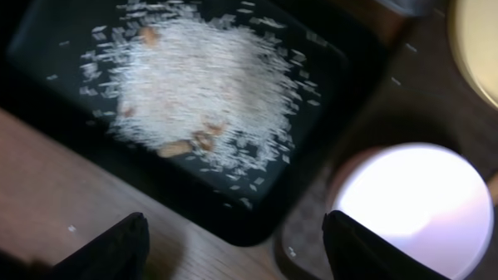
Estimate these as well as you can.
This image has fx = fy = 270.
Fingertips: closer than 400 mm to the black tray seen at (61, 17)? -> Yep
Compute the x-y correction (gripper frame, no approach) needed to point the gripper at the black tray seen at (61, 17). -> Left 140 mm; up 59 mm
